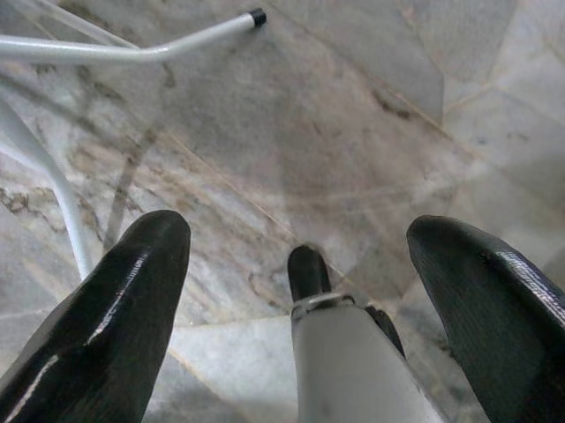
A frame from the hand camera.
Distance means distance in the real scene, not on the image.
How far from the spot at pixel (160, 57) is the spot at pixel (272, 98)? About 20.5 centimeters, straight-line.
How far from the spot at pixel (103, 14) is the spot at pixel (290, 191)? About 50.1 centimeters, straight-line.
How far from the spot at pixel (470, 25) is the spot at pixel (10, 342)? About 104.1 centimeters, straight-line.
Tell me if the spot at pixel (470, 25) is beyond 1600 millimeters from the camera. no
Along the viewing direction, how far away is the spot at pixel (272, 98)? Roughly 66.6 centimeters from the viewpoint.
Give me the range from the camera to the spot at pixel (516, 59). Somewhere near 64.5 centimeters.
